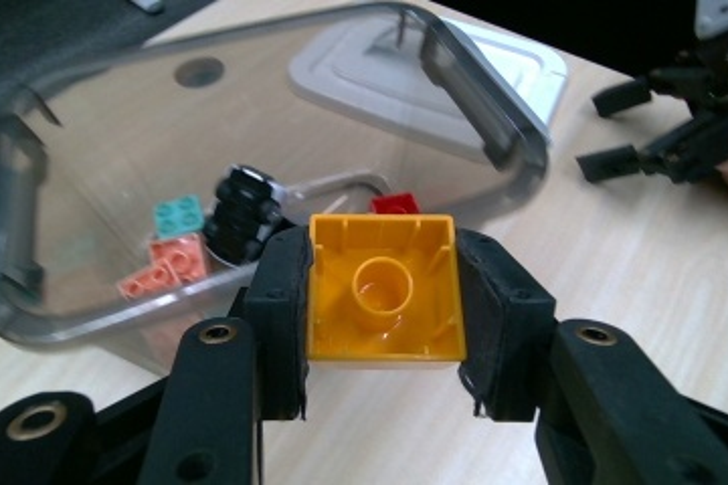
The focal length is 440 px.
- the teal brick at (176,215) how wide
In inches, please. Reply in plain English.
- Around 1.3 inches, I'd say.
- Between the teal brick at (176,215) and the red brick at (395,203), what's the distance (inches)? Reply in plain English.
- That's roughly 6.1 inches.
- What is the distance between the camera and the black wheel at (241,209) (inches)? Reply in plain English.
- 11.3 inches from the camera.
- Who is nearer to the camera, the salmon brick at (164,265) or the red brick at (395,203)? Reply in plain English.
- The salmon brick, I think.
